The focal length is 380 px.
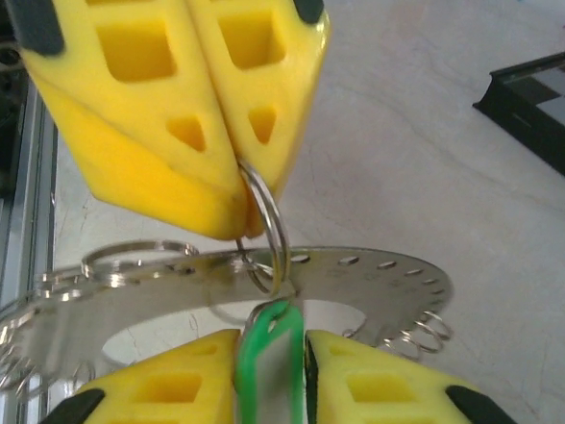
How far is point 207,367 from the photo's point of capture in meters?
0.072

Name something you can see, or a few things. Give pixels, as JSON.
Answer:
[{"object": "hanging keyring", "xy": [369, 274]}]

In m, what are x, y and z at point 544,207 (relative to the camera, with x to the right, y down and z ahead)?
(0.234, -0.004, 0.343)

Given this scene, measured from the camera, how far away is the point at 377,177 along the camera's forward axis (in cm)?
35.2

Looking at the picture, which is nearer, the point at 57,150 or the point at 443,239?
the point at 443,239

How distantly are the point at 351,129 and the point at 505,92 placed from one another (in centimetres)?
16.2

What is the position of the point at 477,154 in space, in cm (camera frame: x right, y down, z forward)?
(19.4, -5.8, 38.2)

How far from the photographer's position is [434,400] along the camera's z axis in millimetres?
62

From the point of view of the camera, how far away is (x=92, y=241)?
0.939ft

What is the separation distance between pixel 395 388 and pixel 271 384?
0.078 feet

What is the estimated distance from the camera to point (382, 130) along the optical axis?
1.297 ft

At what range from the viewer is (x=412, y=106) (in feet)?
1.397

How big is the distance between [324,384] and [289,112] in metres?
0.048

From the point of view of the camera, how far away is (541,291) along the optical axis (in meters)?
0.289

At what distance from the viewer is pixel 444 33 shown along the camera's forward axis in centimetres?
54.2

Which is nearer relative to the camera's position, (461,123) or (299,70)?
(299,70)

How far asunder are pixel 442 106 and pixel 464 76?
8.0cm

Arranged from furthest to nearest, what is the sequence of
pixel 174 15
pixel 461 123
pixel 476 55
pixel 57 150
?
pixel 476 55 → pixel 461 123 → pixel 57 150 → pixel 174 15
